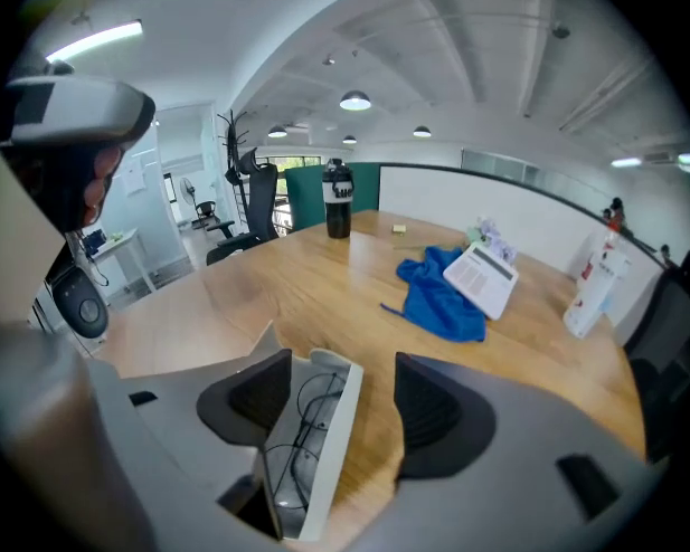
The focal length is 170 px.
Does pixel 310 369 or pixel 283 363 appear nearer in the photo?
pixel 283 363

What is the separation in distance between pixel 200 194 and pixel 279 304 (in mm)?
4691

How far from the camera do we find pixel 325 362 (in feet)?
0.578

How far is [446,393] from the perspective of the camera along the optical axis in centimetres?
4.8

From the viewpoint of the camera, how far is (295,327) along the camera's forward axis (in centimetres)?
22.9

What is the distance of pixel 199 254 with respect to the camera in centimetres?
214.3

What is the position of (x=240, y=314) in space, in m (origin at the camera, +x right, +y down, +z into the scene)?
(-0.169, 0.064, 0.244)

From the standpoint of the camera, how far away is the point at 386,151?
198.64 inches

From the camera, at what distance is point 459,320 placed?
0.217 meters

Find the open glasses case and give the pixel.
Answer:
(325, 448)

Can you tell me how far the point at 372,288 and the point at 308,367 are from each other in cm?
17.6

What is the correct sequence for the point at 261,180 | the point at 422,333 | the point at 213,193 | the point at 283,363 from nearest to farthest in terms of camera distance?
the point at 283,363 < the point at 422,333 < the point at 261,180 < the point at 213,193

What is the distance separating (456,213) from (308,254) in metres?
0.569

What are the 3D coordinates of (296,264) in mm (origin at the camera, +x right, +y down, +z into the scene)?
(-110, -27, 373)

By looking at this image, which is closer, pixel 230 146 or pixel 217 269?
pixel 217 269

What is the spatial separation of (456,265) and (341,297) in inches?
8.91

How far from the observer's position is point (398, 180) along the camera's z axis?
25.35 inches

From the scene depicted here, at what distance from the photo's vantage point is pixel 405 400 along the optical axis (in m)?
0.072
